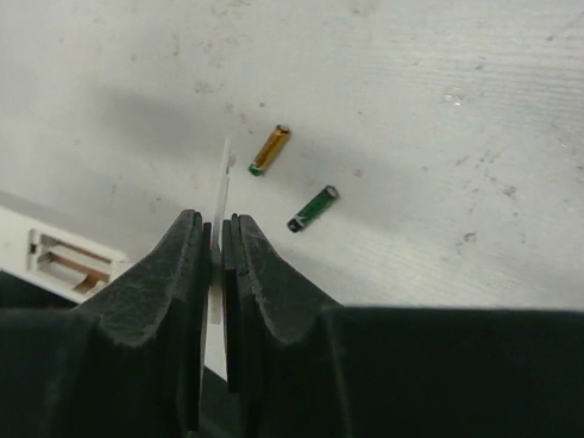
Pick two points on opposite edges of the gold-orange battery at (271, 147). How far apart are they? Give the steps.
Real size ≈ 4.3 cm
Opposite edges: (253, 175), (285, 128)
Size in pixels = √((285 - 253)² + (175 - 128)²) = 57 px
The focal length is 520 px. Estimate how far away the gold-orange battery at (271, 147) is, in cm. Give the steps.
Distance from the camera = focal length · real size / size in pixels = 520 · 4.3 / 57 = 39.2 cm
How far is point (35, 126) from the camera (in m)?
0.63
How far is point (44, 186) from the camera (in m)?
0.61
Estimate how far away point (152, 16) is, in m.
0.48
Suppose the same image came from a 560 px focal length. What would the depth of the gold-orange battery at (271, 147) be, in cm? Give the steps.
Distance from the camera = focal length · real size / size in pixels = 560 · 4.3 / 57 = 42.2 cm
